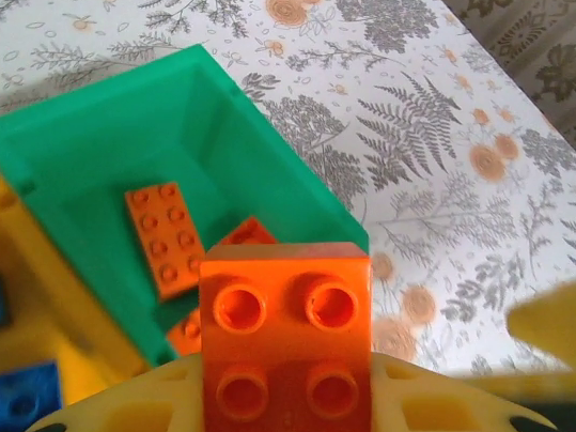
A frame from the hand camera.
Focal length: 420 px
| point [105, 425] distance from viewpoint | 6.4 cm |
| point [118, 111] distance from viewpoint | 20.9 cm |
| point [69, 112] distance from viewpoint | 18.5 cm |
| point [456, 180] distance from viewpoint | 37.6 cm |
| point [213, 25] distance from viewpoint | 34.6 cm |
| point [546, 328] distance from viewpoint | 19.4 cm |
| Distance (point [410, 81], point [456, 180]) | 10.9 cm |
